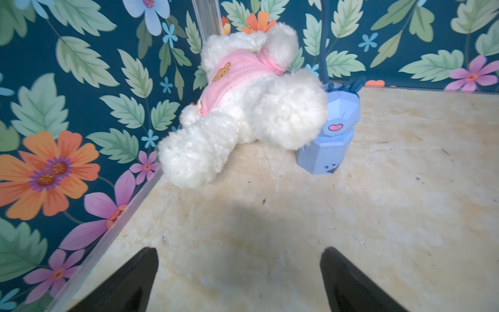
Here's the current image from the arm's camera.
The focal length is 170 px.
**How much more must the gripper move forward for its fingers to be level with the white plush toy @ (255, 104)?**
In the pointing direction, the distance still to close between the jaws and the white plush toy @ (255, 104) is 0.112 m.

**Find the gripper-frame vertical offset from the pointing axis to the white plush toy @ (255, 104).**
In the gripper frame, the vertical correction needed to align with the white plush toy @ (255, 104) is 0.053 m up.

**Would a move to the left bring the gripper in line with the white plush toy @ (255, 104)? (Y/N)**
N

